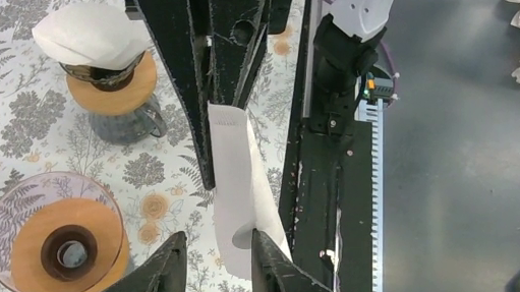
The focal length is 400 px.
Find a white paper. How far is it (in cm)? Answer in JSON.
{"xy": [84, 34], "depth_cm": 46.7}
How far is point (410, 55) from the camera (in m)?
0.690
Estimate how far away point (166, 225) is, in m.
0.573
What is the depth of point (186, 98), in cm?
15.9
